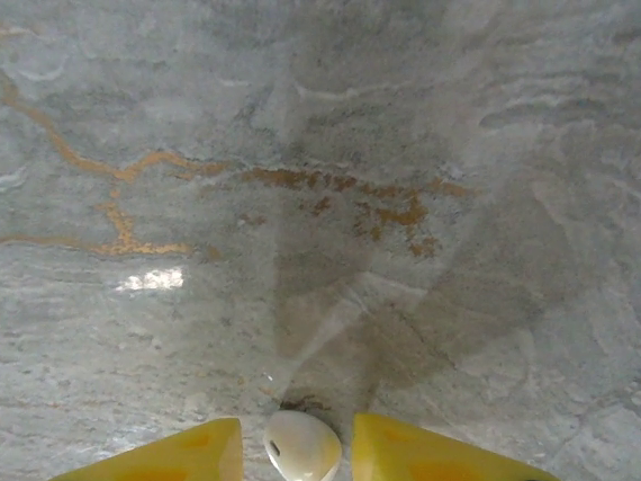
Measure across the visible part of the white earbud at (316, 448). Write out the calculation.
Physical size ≈ 1.5 cm
Edge pixels: (279, 470), (337, 437)
Apparent size = √((337 − 279)² + (470 − 437)²) = 67 px
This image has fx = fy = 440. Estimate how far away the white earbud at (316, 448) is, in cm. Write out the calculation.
Depth = focal length × physical size ÷ apparent size = 440 × 1.5 ÷ 67 = 9.9 cm
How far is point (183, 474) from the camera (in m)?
0.07
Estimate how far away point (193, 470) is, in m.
0.07
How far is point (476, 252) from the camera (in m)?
0.08
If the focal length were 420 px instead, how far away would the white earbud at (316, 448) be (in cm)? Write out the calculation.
Depth = focal length × physical size ÷ apparent size = 420 × 1.5 ÷ 67 = 9.4 cm
